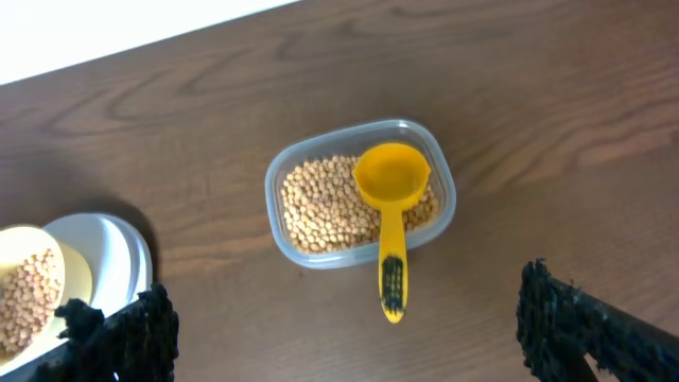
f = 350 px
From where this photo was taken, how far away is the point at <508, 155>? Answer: 37.4 cm
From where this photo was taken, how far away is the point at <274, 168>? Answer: 31.4 cm
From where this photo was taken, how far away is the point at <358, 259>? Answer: 27.9 cm
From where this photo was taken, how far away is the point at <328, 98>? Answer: 42.7 cm
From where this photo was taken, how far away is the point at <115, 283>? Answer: 32.6 cm
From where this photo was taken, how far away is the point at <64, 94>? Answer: 48.0 cm
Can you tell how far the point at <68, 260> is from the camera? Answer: 29.6 cm
